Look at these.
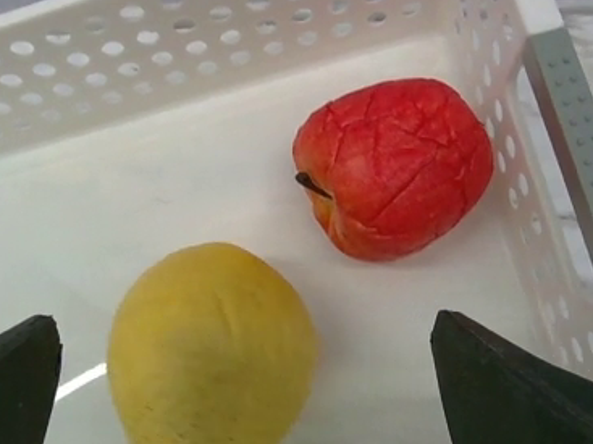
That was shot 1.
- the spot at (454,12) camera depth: 25.0 centimetres.
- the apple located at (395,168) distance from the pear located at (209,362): 8.8 centimetres.
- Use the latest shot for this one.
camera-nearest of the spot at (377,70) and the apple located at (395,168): The apple located at (395,168).
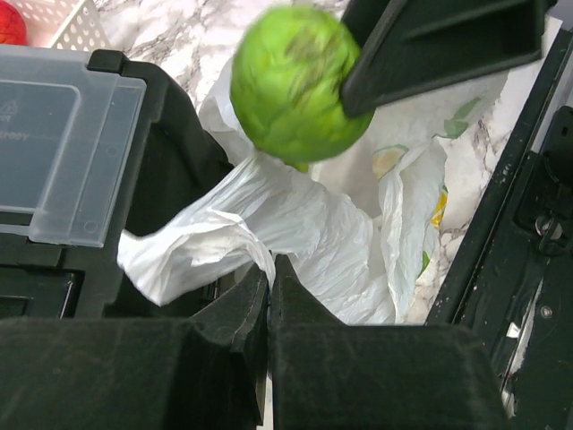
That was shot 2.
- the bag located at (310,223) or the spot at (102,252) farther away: The bag located at (310,223).
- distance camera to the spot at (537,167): 42.9 centimetres.
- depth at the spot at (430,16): 14.0 centimetres.
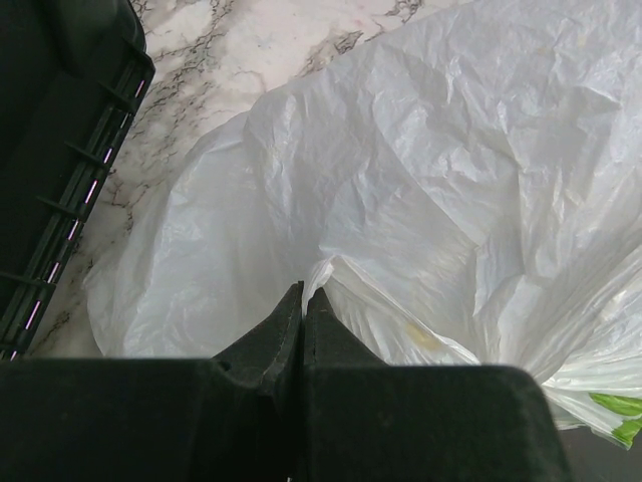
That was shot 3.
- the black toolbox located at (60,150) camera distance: 15.4 centimetres.
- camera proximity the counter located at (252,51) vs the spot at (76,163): The spot at (76,163).
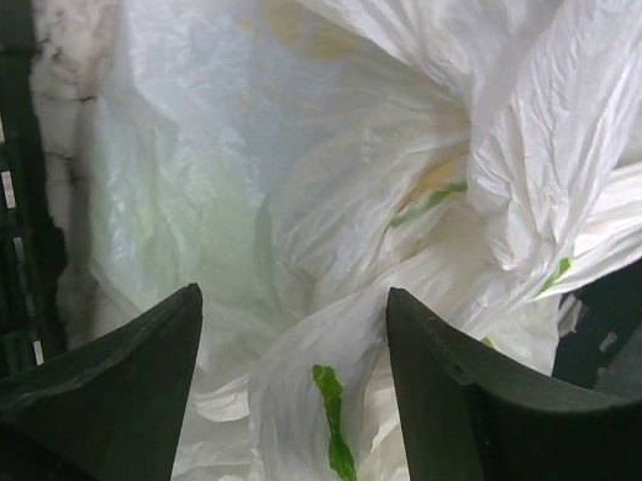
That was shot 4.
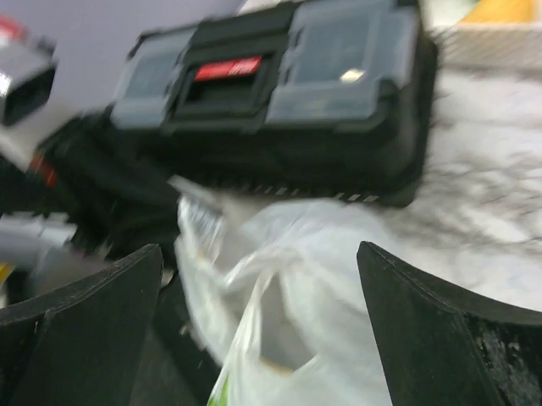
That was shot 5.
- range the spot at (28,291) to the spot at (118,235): 68.9 centimetres.
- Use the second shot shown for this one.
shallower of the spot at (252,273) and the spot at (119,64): The spot at (252,273).
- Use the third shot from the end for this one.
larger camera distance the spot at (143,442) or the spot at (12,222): The spot at (12,222).
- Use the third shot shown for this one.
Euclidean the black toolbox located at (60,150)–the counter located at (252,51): 22.3 centimetres.
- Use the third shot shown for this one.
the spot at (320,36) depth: 36.3 centimetres.
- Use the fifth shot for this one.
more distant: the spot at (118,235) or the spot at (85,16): The spot at (85,16).
